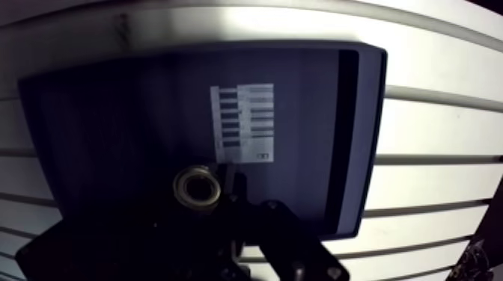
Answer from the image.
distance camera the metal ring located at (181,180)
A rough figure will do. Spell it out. eighteen centimetres
